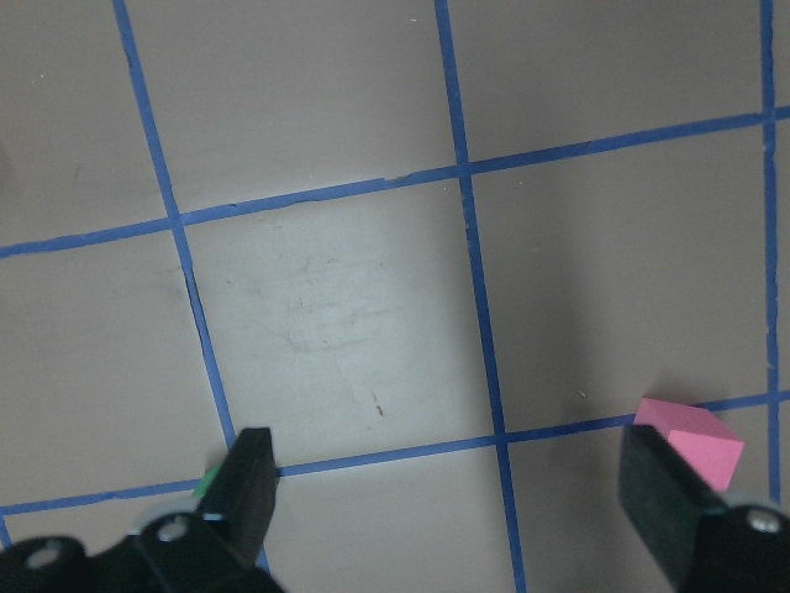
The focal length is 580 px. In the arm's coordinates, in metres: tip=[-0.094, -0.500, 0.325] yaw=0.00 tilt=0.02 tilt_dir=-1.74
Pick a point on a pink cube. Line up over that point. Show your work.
Pink cube: pixel (698, 435)
Going straight down, the gripper lands at: (428, 255)
Gap right in the picture ≈ 0.205 m
Gap up in the picture ≈ -0.133 m
Picture right, in the arm's axes = (cos(yaw), sin(yaw)) = (cos(0.00), sin(0.00)) = (1.000, 0.000)
Picture up, in the arm's axes = (-sin(yaw), cos(yaw)) = (0.000, 1.000)
Move = gap right × picture right + gap up × picture up = 0.205 × (1.000, 0.000) + (-0.133) × (0.000, 1.000) = (0.205, -0.133) m
Goal = tip + move = (-0.094, -0.500) + (0.205, -0.133) = (0.111, -0.633) m
Distance to move = √(0.205² + (-0.133)²) = 0.244 m
Lined up to begin with (within 0.02 m)? 0.244 ≥ 0.02, so no
